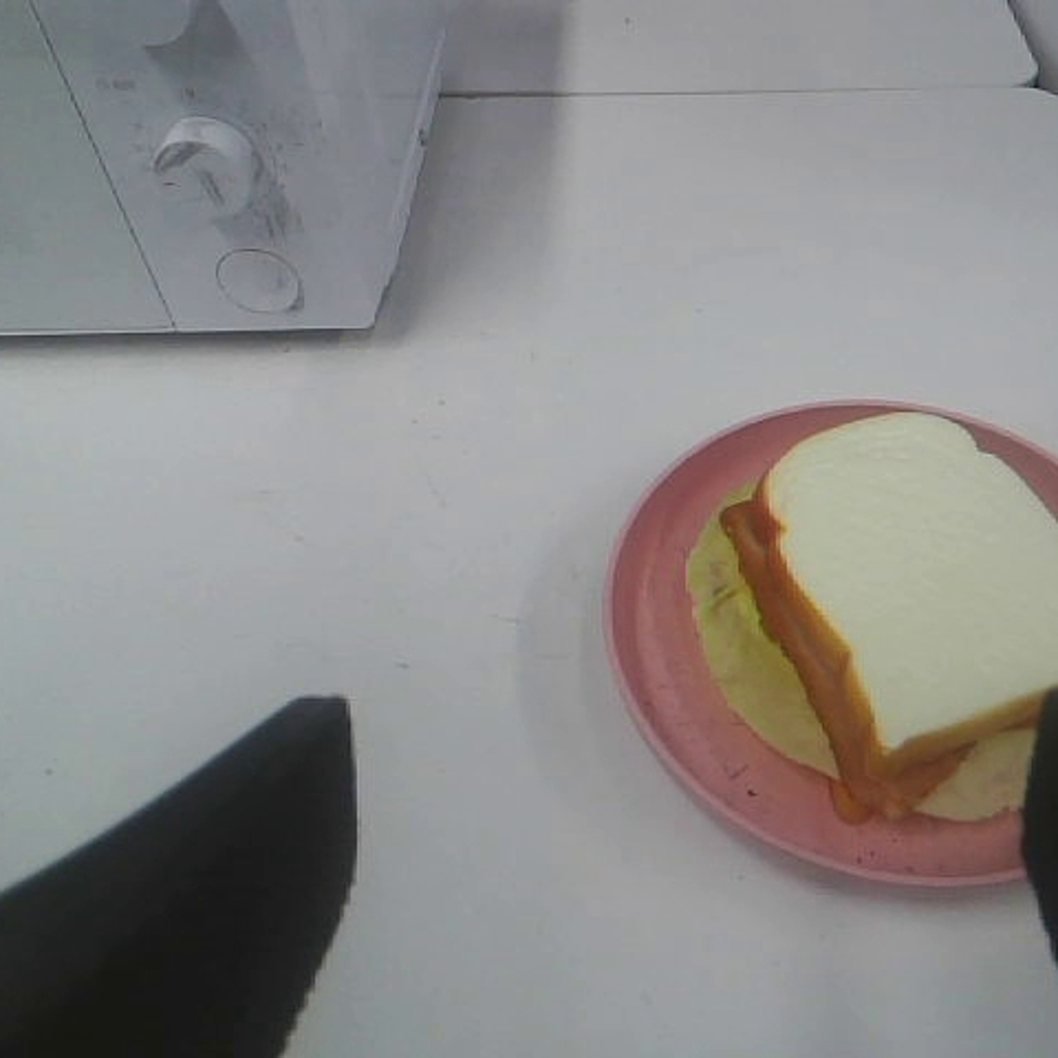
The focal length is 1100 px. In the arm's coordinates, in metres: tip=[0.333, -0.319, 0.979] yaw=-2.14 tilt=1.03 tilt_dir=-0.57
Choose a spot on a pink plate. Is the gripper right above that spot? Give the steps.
Pink plate: at (662, 649)
Going straight down, the gripper lands: below the image
Error right in the image ≈ -0.003 m
Error up in the image ≈ 0.156 m
Image right, in the arm's axes = (cos(yaw), sin(yaw)) = (cos(-2.14), sin(-2.14)) = (-0.539, -0.842)
Image up, in the arm's axes = (-sin(yaw), cos(yaw)) = (0.842, -0.539)
Move = error right × image right + error up × image up = -0.003 × (-0.539, -0.842) + 0.156 × (0.842, -0.539) = (0.133, -0.082) m
Goal = tip + move = (0.333, -0.319) + (0.133, -0.082) = (0.466, -0.401) m
Length of the move = √(0.133² + (-0.082)²) = 0.156 m
Lined up (within 0.02 m)? 0.156 ≥ 0.02, so no
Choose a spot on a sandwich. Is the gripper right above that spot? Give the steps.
Sandwich: at (942, 589)
Going straight down, the gripper lands: below the image
Error right in the image ≈ 0.092 m
Error up in the image ≈ 0.153 m
Image right, in the arm's axes = (cos(yaw), sin(yaw)) = (cos(-2.14), sin(-2.14)) = (-0.539, -0.842)
Image up, in the arm's axes = (-sin(yaw), cos(yaw)) = (0.842, -0.539)
Move = error right × image right + error up × image up = 0.092 × (-0.539, -0.842) + 0.153 × (0.842, -0.539) = (0.079, -0.160) m
Goal = tip + move = (0.333, -0.319) + (0.079, -0.160) = (0.412, -0.479) m
Length of the move = √(0.079² + (-0.160)²) = 0.178 m
Lined up (within 0.02 m)? 0.178 ≥ 0.02, so no
